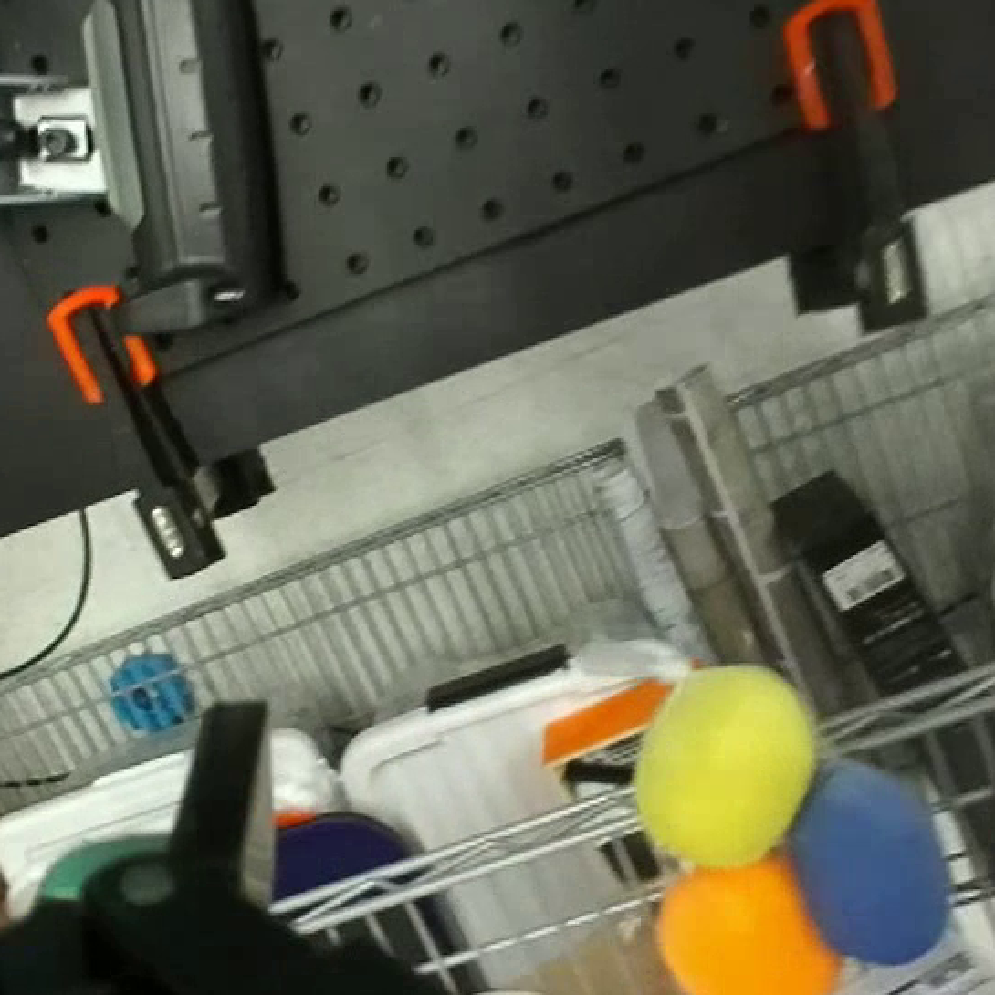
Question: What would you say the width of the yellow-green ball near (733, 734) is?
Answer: roughly 6.4 cm

